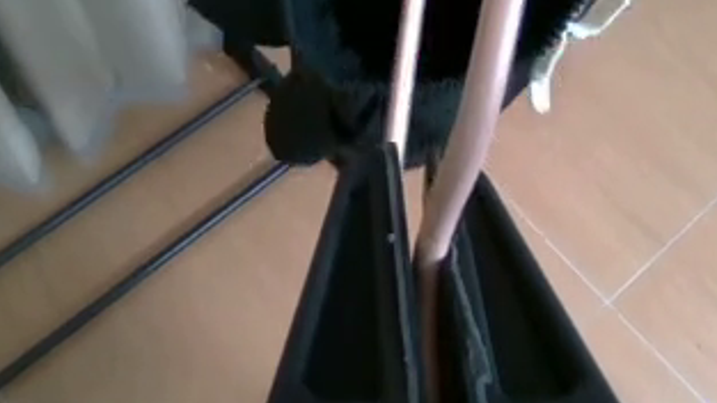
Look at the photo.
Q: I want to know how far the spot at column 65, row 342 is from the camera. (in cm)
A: About 116.3 cm.
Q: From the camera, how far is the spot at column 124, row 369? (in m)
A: About 1.154 m.
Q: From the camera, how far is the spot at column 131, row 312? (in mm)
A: About 1193 mm.
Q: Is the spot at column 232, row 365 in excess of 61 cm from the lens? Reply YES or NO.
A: YES.
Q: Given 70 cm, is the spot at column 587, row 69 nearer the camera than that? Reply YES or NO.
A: NO.
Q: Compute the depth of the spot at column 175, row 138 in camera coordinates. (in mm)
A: About 1307 mm.
